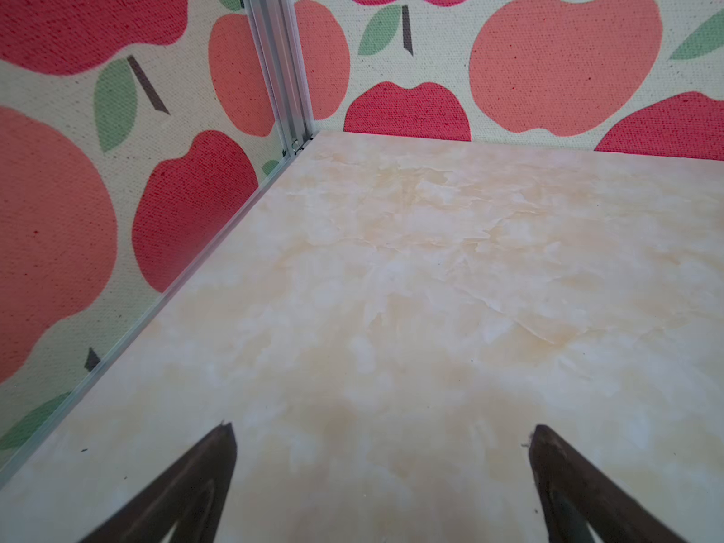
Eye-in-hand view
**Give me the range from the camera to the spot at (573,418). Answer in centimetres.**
15.6 centimetres.

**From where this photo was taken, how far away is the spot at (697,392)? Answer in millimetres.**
157 millimetres.

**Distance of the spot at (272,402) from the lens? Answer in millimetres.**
181 millimetres.

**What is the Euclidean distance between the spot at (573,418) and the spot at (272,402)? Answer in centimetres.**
16.7 centimetres.

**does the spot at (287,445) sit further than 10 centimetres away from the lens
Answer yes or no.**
Yes.

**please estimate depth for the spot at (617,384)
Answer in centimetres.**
16.5 centimetres.

